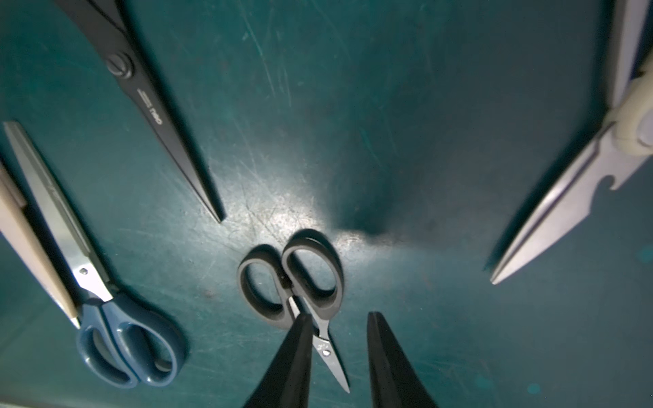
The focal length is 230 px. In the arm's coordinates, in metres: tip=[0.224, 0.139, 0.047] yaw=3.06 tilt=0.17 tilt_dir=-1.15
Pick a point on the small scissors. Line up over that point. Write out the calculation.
Small scissors: pixel (291, 278)
Spot straight below the gripper: (333, 278)
Error right in the picture ≈ -0.024 m
Error up in the picture ≈ -0.001 m
Picture right, in the arm's axes = (cos(yaw), sin(yaw)) = (cos(3.06), sin(3.06)) = (-0.997, 0.082)
Picture up, in the arm's axes = (-sin(yaw), cos(yaw)) = (-0.082, -0.997)
Move = error right · picture right + error up · picture up = -0.024 · (-0.997, 0.082) + (-0.001) · (-0.082, -0.997) = (0.024, -0.001) m
Goal = tip + move = (0.224, 0.139) + (0.024, -0.001) = (0.248, 0.138) m
Distance to move = √(0.024² + (-0.001)²) = 0.024 m
Lined up to begin with (within 0.02 m)? 0.024 ≥ 0.02, so no
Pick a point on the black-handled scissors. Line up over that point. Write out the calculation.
Black-handled scissors: pixel (96, 16)
Spot straight below the gripper: (333, 278)
Error right in the picture ≈ -0.100 m
Error up in the picture ≈ 0.116 m
Picture right, in the arm's axes = (cos(yaw), sin(yaw)) = (cos(3.06), sin(3.06)) = (-0.997, 0.082)
Picture up, in the arm's axes = (-sin(yaw), cos(yaw)) = (-0.082, -0.997)
Move = error right · picture right + error up · picture up = -0.100 · (-0.997, 0.082) + 0.116 · (-0.082, -0.997) = (0.090, -0.124) m
Goal = tip + move = (0.224, 0.139) + (0.090, -0.124) = (0.314, 0.015) m
Distance to move = √(0.090² + (-0.124)²) = 0.153 m
Lined up to begin with (within 0.02 m)? 0.153 ≥ 0.02, so no
